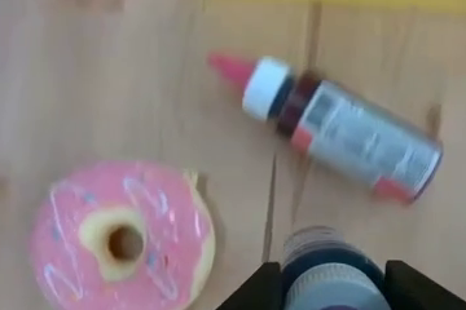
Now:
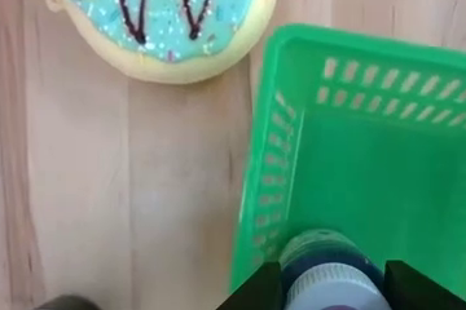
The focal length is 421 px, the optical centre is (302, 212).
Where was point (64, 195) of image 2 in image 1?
out of view
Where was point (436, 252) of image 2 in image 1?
out of view
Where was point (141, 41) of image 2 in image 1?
out of view
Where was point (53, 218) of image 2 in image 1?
out of view
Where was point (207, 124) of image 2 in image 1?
out of view
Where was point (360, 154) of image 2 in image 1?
out of view
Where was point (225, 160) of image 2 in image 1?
out of view
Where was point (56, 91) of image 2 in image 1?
out of view
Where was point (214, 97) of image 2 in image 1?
out of view
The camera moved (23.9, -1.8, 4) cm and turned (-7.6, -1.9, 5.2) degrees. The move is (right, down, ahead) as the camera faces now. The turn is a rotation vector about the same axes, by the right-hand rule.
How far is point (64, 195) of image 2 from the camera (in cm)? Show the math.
In image 1: out of view, so can't triangulate
Depth by eye ≈ 18.3 cm
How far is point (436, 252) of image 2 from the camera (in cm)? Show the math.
In image 1: out of view, so can't triangulate
Depth by eye ≈ 18.9 cm
